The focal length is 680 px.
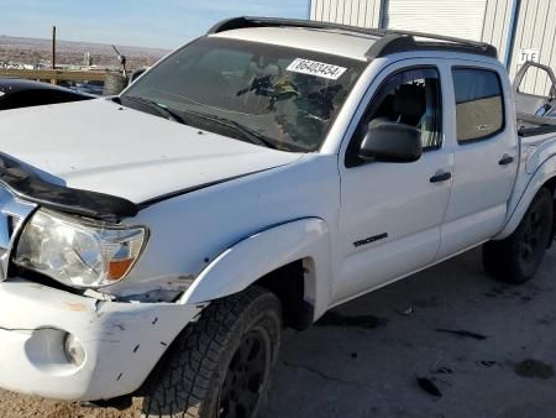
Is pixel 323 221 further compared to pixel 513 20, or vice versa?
pixel 513 20

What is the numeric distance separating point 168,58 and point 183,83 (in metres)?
0.42

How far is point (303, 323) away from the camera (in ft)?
10.6

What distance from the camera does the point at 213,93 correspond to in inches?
150

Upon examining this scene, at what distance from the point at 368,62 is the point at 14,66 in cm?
1848

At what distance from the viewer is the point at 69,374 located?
2.34 metres

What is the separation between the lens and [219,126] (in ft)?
11.3

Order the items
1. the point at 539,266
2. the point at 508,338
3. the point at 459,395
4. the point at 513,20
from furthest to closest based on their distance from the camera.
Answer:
the point at 513,20
the point at 539,266
the point at 508,338
the point at 459,395

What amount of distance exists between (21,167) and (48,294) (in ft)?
1.89

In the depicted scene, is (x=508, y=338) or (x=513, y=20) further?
(x=513, y=20)

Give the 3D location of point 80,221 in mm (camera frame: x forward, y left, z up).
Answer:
(2351, 682, -45)

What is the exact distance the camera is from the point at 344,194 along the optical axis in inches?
127

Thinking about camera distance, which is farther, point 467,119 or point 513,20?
point 513,20

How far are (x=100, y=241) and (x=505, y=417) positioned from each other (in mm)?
2364

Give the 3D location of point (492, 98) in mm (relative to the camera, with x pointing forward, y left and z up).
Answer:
(4764, -1494, 770)

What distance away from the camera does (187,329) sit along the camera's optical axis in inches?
102

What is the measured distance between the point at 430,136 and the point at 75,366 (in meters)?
2.52

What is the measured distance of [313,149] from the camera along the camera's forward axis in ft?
10.5

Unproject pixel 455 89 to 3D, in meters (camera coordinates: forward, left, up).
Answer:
(4.22, -1.09, 0.73)

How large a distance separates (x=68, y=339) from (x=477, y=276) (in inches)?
167

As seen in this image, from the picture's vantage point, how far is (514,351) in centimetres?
436

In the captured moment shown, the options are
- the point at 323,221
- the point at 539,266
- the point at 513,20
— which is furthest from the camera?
the point at 513,20

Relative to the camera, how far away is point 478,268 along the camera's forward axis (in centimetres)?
604
